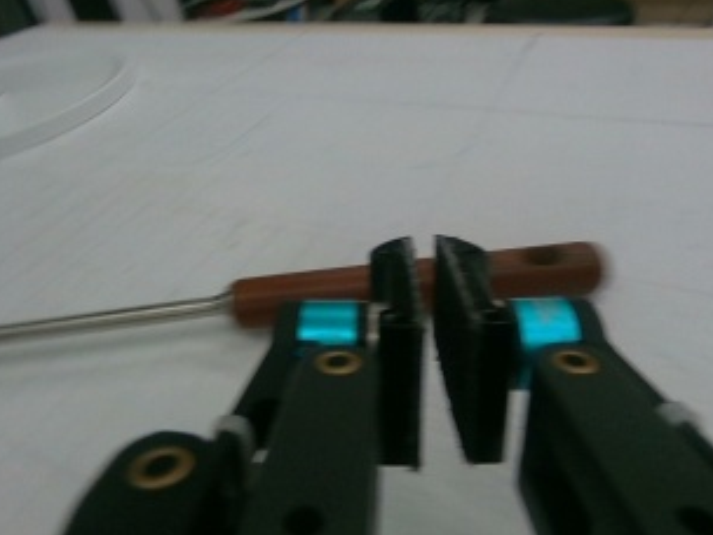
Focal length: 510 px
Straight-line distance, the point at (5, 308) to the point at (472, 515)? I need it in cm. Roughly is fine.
20 centimeters.
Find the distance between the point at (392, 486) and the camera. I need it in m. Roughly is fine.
0.13 meters.
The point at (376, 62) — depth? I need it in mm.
372 millimeters.
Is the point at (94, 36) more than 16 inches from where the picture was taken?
Yes.
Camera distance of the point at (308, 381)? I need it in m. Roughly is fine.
0.06 meters.
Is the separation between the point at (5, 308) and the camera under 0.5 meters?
Yes.
